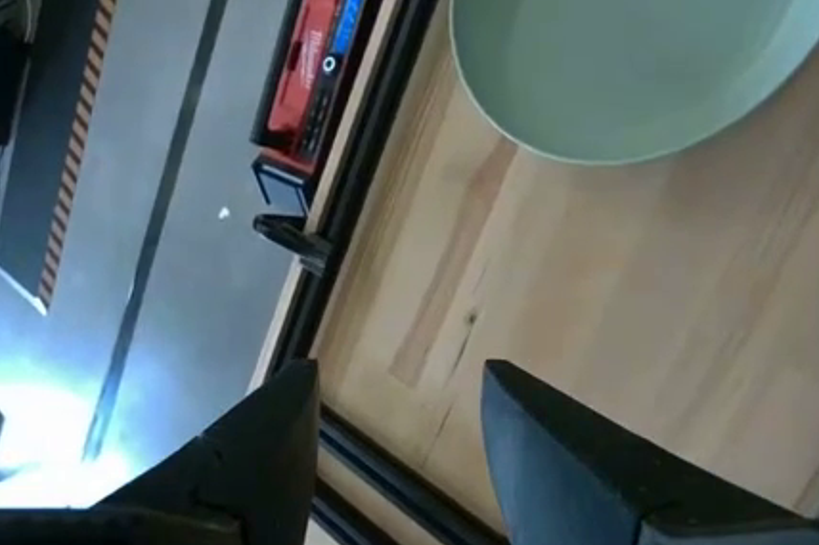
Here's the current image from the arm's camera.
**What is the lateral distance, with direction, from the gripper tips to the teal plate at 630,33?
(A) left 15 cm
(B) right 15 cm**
B

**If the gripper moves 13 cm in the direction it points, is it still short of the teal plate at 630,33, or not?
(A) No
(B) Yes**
B

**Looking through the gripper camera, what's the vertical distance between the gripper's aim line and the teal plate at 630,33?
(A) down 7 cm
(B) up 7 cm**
B

